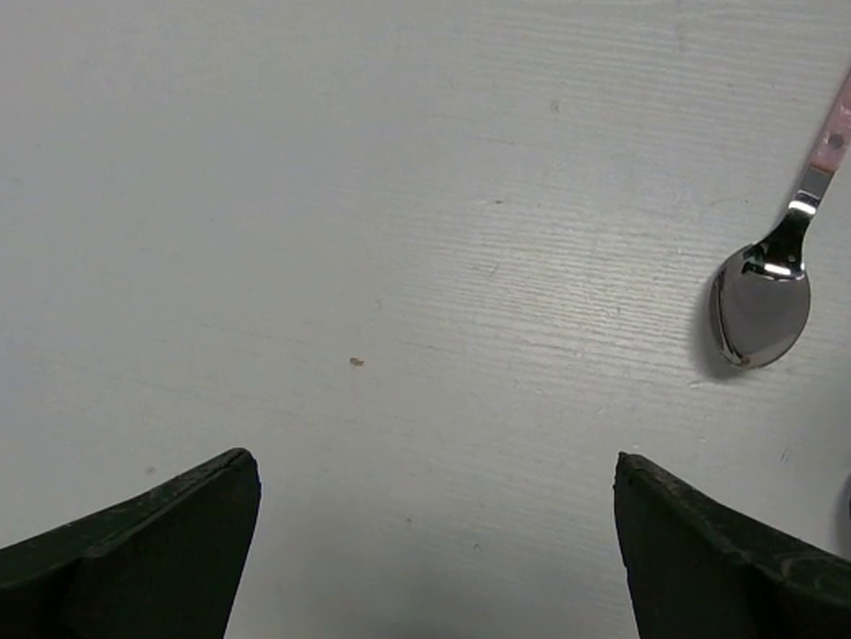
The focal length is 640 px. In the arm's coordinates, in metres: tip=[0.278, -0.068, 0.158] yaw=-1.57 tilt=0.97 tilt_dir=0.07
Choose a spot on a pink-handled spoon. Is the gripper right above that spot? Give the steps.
Pink-handled spoon: at (760, 288)
Spot straight below the gripper: (481, 455)
Offset right in the image ≈ 0.118 m
Offset up in the image ≈ 0.069 m
Image right, in the arm's axes = (cos(yaw), sin(yaw)) = (cos(-1.57), sin(-1.57)) = (0.001, -1.000)
Image up, in the arm's axes = (-sin(yaw), cos(yaw)) = (1.000, 0.001)
Move = offset right × image right + offset up × image up = 0.118 × (0.001, -1.000) + 0.069 × (1.000, 0.001) = (0.069, -0.118) m
New position = tip + move = (0.278, -0.068) + (0.069, -0.118) = (0.347, -0.186) m
Length of the move = √(0.069² + (-0.118)²) = 0.137 m
Lined up (within 0.02 m)? 0.137 ≥ 0.02, so no
